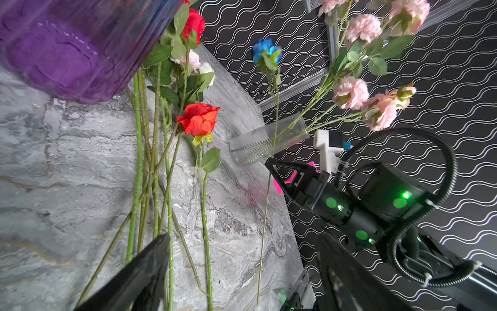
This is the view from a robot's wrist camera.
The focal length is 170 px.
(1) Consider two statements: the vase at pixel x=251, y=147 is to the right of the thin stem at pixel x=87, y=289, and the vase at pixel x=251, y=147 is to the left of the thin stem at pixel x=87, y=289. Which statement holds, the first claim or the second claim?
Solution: The first claim
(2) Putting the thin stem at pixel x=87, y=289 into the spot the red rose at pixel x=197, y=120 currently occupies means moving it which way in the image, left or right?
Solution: Right
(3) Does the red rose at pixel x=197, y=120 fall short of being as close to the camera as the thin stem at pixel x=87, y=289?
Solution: Yes
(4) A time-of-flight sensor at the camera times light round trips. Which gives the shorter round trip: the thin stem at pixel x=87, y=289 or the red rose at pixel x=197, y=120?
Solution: The thin stem
